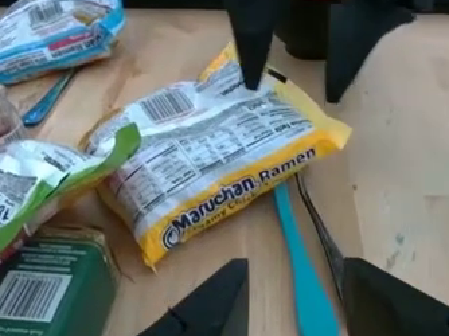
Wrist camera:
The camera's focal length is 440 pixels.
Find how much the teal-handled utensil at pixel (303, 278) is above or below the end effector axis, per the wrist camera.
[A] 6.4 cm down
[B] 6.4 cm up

[A]

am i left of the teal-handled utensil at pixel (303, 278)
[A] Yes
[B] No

[A]

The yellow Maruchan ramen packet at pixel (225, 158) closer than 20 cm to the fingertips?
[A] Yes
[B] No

[A]

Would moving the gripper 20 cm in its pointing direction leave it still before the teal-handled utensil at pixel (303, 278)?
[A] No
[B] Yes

[A]

